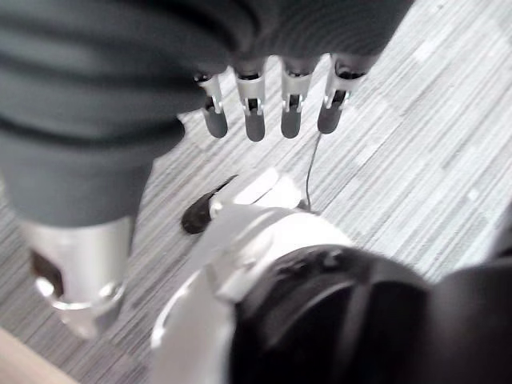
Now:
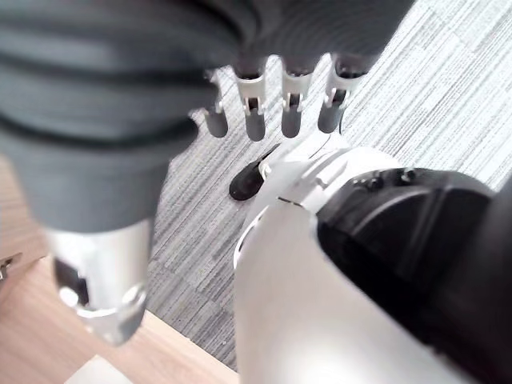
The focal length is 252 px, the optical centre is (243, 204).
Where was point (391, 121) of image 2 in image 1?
[324, 172]
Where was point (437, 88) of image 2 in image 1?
[365, 146]
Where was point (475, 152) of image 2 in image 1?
[400, 206]
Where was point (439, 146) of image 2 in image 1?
[367, 198]
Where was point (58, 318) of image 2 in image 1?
out of view
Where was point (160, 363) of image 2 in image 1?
out of view
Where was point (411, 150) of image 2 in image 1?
[342, 200]
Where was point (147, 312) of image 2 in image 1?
[48, 367]
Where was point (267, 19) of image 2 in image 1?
on the gripper
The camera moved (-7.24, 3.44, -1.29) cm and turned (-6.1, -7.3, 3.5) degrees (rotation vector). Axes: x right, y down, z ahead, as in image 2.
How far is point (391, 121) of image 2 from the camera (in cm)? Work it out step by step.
In image 1: (324, 172)
Lens distortion: small
With the camera's turn undone = (324, 172) rotated by (6.1, 7.3, -3.5) degrees = (360, 136)
Shift in x = 360 - 391 = -31 px
Pixels from centre = 360 - 243 = 117 px
Depth = (focal length × move right - pixels from centre × move ahead) / shift = (252 × (-7.24) - 117 × (-1.29)) / (-31) = (-1824.48 - (-150.93)) / (-31) = -1673.55 / (-31) = 54.0 cm
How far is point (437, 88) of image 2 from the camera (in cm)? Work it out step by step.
In image 1: (365, 146)
Lens distortion: small
With the camera's turn undone = (365, 146) rotated by (6.1, 7.3, -3.5) degrees = (407, 102)
Shift in x = 407 - 437 = -30 px
Pixels from centre = 407 - 243 = 164 px
Depth = (focal length × move right - pixels from centre × move ahead) / shift = (252 × (-7.24) - 164 × (-1.29)) / (-30) = (-1824.48 - (-211.56)) / (-30) = -1612.92 / (-30) = 53.8 cm
